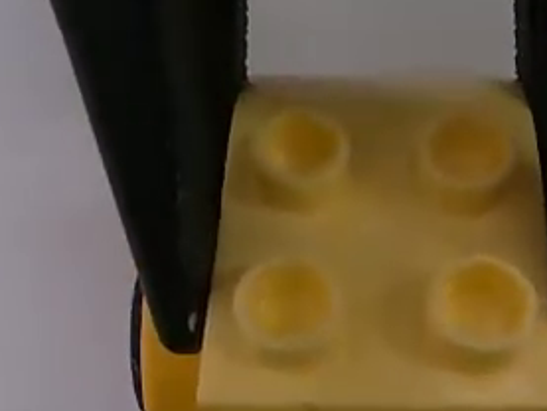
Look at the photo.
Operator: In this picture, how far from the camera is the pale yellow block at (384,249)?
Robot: About 7.4 cm from the camera.
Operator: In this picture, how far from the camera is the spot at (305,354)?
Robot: About 6.9 cm from the camera.
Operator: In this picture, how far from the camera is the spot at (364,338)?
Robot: About 7.0 cm from the camera.
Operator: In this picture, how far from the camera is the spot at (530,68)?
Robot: About 8.2 cm from the camera.
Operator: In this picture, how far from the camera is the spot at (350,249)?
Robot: About 7.4 cm from the camera.
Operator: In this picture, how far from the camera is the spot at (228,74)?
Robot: About 8.6 cm from the camera.
